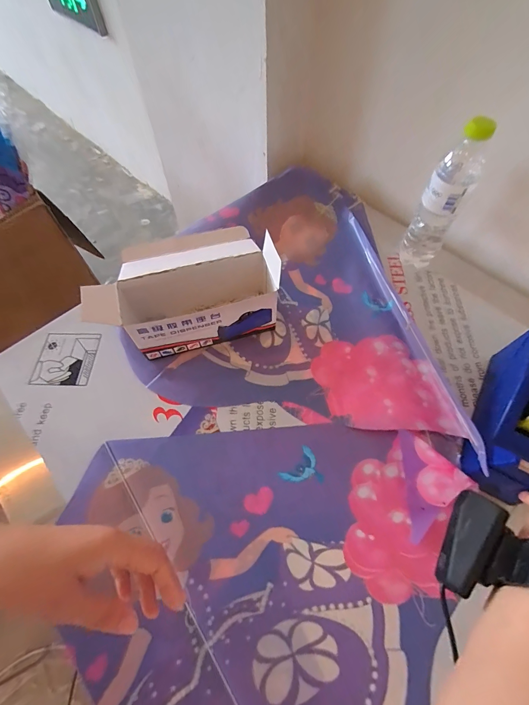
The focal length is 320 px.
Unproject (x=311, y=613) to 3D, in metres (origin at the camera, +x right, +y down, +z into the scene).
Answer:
(0.051, 0.282, 0.349)

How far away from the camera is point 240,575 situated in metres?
0.37

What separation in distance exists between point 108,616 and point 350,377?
0.38m

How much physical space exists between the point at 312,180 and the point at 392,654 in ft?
2.32

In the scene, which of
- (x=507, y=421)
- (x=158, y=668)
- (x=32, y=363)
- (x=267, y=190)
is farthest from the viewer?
(x=267, y=190)

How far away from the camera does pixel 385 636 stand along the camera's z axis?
33.9cm

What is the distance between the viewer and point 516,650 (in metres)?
0.18

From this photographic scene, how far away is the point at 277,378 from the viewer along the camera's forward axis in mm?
488

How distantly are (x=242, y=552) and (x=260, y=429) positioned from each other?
0.15 m

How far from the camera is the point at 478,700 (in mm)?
175

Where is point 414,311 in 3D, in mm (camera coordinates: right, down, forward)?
(253, -68, 542)

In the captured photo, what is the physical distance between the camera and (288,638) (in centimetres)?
33.8

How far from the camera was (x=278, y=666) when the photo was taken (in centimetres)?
32.7

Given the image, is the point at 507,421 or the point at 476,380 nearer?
the point at 507,421

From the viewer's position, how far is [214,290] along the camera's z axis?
0.51 meters

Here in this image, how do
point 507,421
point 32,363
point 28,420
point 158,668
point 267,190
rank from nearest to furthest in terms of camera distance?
1. point 158,668
2. point 507,421
3. point 28,420
4. point 32,363
5. point 267,190

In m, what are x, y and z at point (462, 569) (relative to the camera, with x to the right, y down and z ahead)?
(0.140, 0.154, 0.228)

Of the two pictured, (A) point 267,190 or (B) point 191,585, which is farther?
(A) point 267,190

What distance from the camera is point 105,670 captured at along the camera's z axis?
32.9 centimetres

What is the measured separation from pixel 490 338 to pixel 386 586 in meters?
0.39

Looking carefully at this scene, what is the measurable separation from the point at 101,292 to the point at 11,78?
7.506ft

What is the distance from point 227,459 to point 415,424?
0.835 feet
